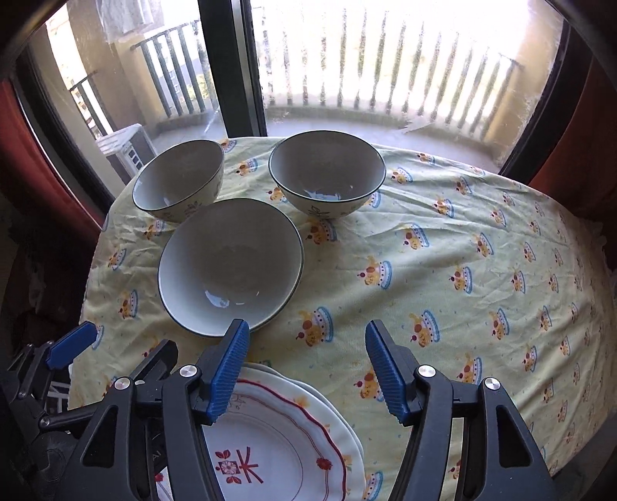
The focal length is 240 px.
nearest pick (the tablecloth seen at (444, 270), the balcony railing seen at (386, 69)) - the tablecloth
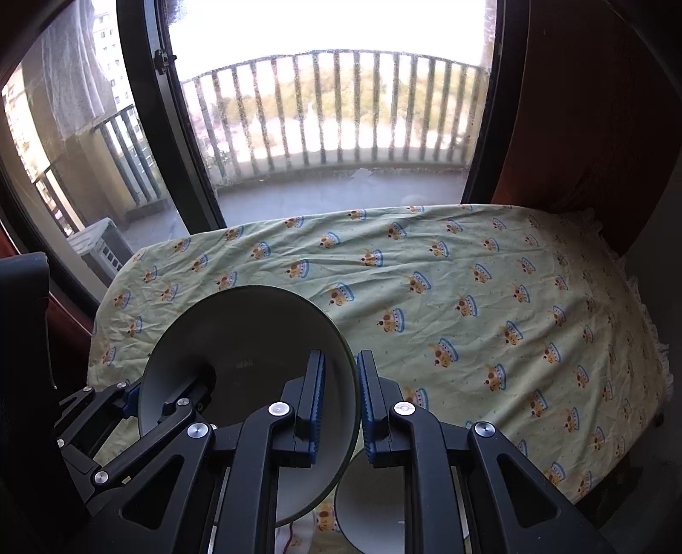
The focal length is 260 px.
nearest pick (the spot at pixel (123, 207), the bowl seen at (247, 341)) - the bowl seen at (247, 341)
